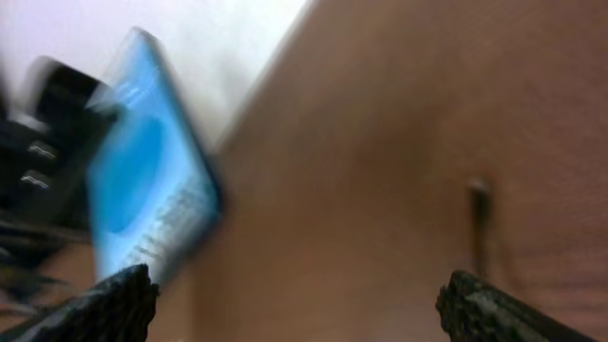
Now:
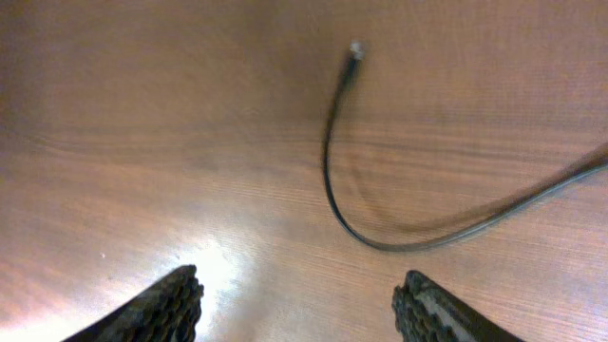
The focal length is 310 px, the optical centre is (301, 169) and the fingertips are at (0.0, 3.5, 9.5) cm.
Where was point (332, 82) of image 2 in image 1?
[468, 225]
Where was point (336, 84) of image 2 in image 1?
[471, 225]
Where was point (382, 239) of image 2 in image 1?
out of view
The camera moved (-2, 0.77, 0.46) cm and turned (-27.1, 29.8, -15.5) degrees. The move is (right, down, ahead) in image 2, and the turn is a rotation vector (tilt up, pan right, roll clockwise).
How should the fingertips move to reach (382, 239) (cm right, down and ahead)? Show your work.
In image 1: out of view, so can't triangulate
Depth ~ 21.7 cm
Right of the camera = (x - centre x) * depth / focal length = (382 - 301) * 21.7 / 310 = 5.7 cm
Down from the camera = (y - centre y) * depth / focal length = (239 - 169) * 21.7 / 310 = 4.9 cm
From the fingertips = (right, down, depth) - fingertips = (5.7, 4.9, 21.7) - (0.0, 3.5, 9.5) = (5.7, 1.4, 12.2) cm
Between the fingers? no
